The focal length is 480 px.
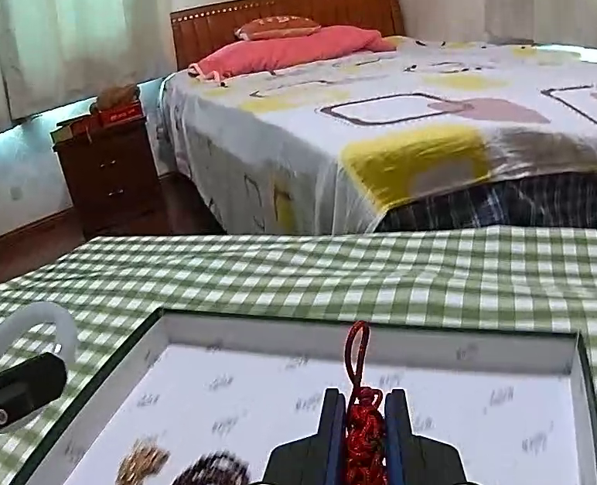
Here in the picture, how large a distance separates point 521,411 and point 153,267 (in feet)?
1.388

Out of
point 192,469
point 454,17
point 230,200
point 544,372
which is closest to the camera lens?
point 192,469

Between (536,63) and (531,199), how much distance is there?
3.020 feet

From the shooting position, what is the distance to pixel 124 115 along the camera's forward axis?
2.082 metres

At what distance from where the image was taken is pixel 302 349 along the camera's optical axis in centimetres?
34.9

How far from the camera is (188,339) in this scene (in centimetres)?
39.0

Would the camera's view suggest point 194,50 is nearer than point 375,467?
No

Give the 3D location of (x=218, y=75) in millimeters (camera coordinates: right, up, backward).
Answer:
(-363, 730, -1985)

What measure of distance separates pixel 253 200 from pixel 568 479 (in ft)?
2.772

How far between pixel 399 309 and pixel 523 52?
64.94 inches

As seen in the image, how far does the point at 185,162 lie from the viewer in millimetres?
1917

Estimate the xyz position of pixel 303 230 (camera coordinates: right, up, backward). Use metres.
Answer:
(0.008, 0.020, -0.755)

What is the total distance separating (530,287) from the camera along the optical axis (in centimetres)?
37.8

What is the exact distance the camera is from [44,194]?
2.346m

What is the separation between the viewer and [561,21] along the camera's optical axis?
1.531 meters

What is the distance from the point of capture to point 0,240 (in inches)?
90.78

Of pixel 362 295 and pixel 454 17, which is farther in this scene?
pixel 454 17

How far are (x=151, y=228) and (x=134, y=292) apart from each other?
1.687 m

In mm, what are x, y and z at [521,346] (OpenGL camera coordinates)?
(146, -68, -284)

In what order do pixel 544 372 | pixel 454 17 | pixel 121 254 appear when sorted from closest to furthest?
pixel 544 372, pixel 121 254, pixel 454 17

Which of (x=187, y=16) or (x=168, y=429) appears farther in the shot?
(x=187, y=16)

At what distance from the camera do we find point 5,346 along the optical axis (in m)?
0.203

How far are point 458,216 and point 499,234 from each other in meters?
0.163
